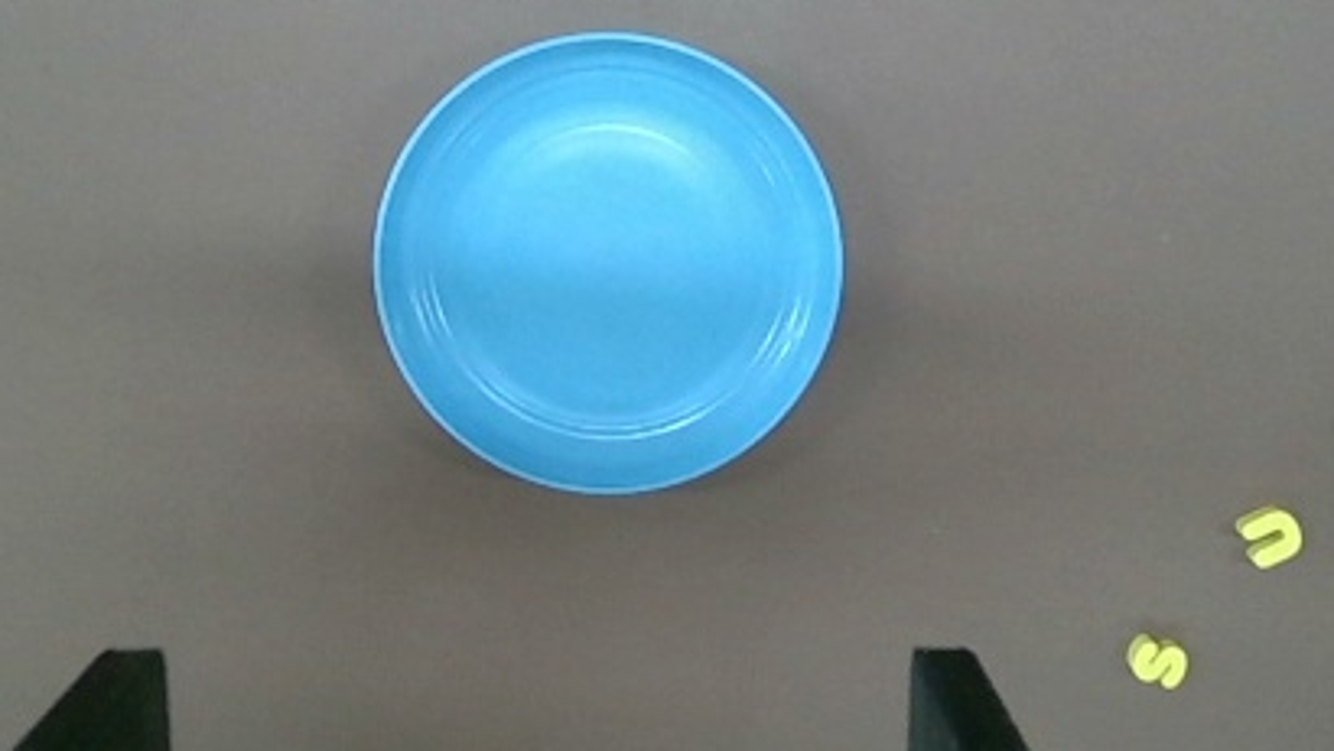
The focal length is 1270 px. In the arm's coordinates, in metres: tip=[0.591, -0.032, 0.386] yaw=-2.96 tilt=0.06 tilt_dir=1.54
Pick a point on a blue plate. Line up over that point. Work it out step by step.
Blue plate: pixel (606, 242)
Spot straight below the gripper: (610, 210)
Error right in the picture ≈ -0.002 m
Error up in the picture ≈ -0.014 m
Picture right, in the arm's axes = (cos(yaw), sin(yaw)) = (cos(-2.96), sin(-2.96)) = (-0.984, -0.181)
Picture up, in the arm's axes = (-sin(yaw), cos(yaw)) = (0.181, -0.984)
Move = error right · picture right + error up · picture up = -0.002 · (-0.984, -0.181) + (-0.014) · (0.181, -0.984) = (-0.001, 0.014) m
Goal = tip + move = (0.591, -0.032) + (-0.001, 0.014) = (0.590, -0.018) m
Length of the move = √((-0.001)² + 0.014²) = 0.014 m
Lined up before the move (within 0.02 m)? 0.014 < 0.02, so yes
